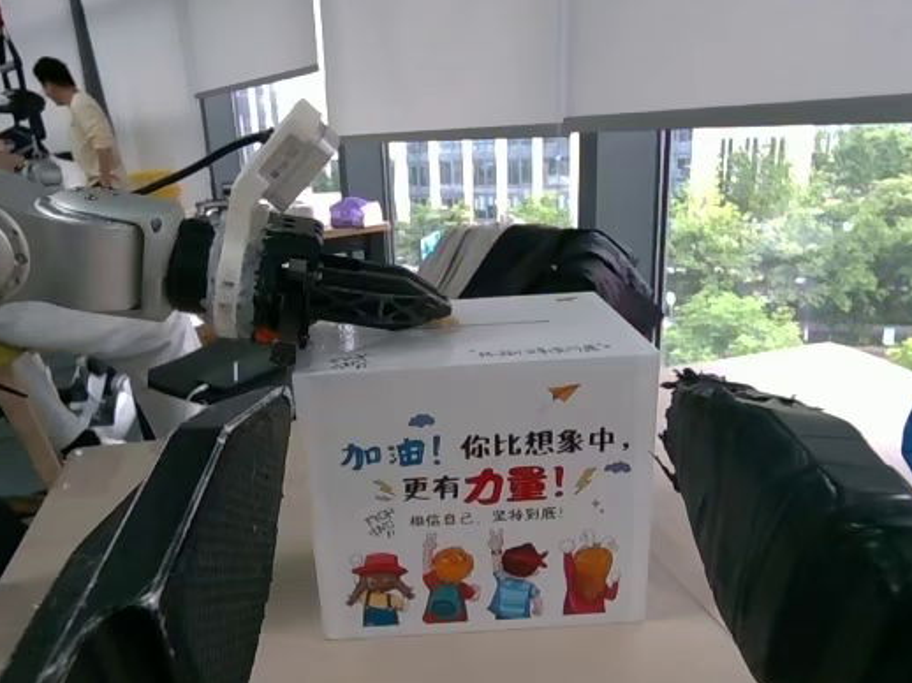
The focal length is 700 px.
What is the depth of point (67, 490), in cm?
53.6
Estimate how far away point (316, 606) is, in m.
0.379
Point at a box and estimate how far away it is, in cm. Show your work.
Pixel: (479, 440)
Edges: (308, 476), (649, 454)
Apparent size = √((649 - 308)² + (476 - 454)²) = 342 px
Real size ≈ 15.7 cm
Depth = focal length × real size / apparent size = 700 × 15.7 / 342 = 32.1 cm
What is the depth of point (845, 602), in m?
0.063
